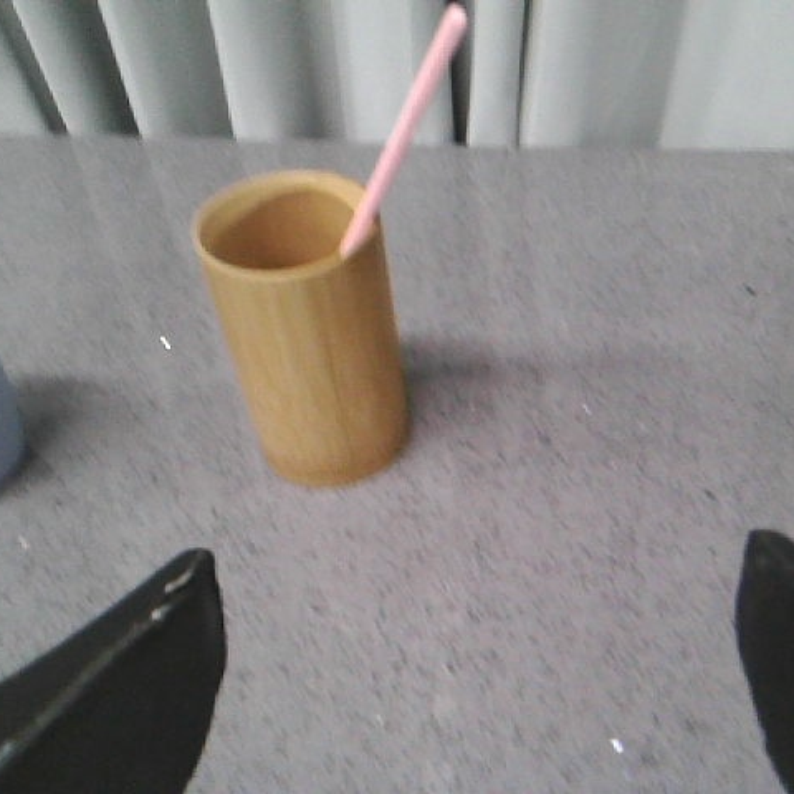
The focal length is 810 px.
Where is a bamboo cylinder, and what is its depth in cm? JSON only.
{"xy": [305, 313], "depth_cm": 32.5}
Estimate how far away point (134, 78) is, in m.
0.664
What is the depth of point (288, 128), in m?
0.691
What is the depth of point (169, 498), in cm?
39.9
